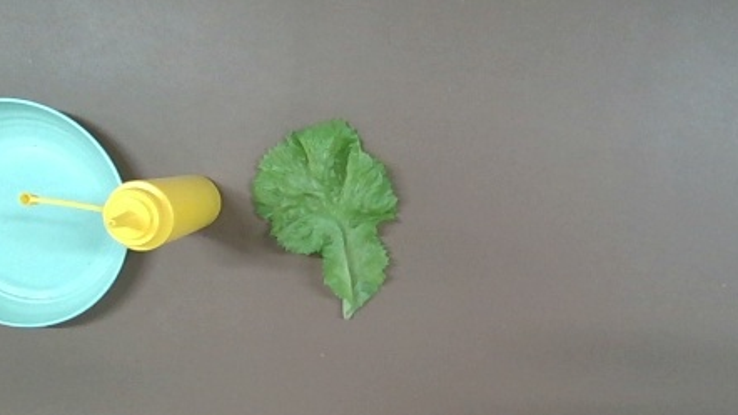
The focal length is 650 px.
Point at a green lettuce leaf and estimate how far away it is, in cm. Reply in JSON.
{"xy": [323, 192], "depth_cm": 55.8}
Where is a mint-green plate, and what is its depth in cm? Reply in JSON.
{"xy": [22, 267], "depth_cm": 58.3}
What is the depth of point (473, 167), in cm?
56.3
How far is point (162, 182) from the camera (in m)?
0.467
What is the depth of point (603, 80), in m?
0.547
